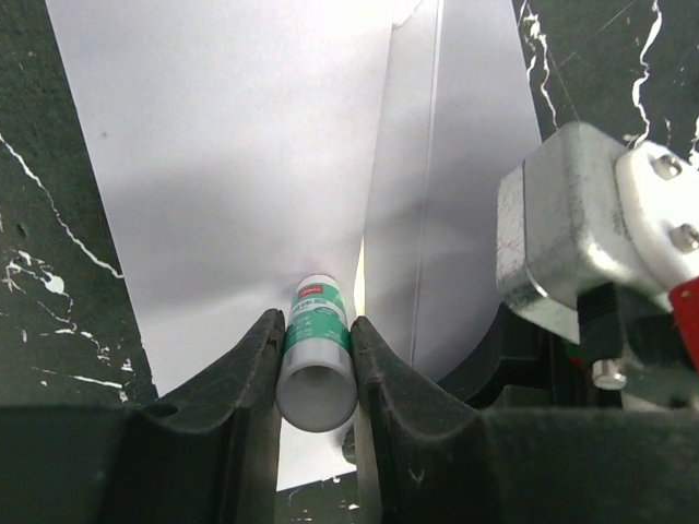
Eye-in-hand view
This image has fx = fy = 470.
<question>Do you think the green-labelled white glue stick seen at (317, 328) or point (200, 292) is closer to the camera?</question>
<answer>The green-labelled white glue stick seen at (317, 328).</answer>
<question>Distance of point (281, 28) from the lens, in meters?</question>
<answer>About 0.135 meters.</answer>
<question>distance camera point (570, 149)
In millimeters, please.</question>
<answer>About 98 millimeters.</answer>
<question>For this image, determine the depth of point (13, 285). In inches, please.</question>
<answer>About 5.8 inches.</answer>
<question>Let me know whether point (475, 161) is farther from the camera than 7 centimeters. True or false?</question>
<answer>True.</answer>
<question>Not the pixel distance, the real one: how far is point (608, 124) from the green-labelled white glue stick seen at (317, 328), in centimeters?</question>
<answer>About 14.5 centimeters.</answer>
